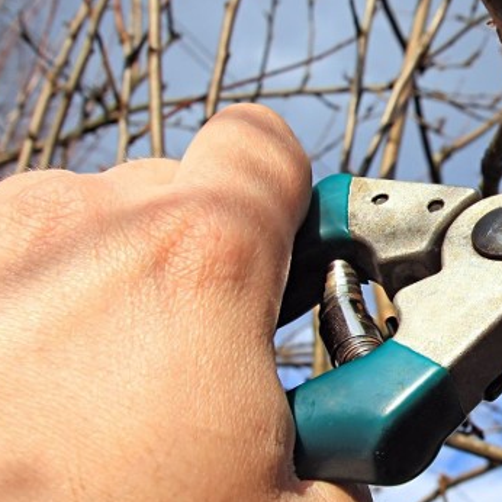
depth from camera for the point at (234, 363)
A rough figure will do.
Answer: 30 centimeters
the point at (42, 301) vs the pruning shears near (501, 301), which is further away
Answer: the pruning shears near (501, 301)
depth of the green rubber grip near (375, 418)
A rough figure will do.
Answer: 31 centimeters
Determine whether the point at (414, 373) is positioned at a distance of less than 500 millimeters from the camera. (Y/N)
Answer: Y
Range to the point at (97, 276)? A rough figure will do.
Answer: 30 centimeters
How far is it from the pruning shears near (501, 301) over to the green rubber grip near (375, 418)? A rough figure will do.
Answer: 4 centimeters
